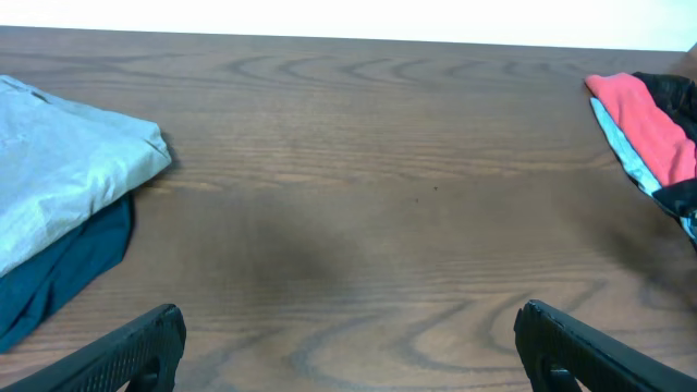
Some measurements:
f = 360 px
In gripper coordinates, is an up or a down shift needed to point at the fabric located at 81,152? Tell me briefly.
Move the gripper down.
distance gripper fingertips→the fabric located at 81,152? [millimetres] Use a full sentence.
Right now, the fabric located at 81,152 is 400 mm from the gripper tips.
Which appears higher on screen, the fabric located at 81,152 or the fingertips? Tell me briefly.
The fabric located at 81,152 is higher in the image.
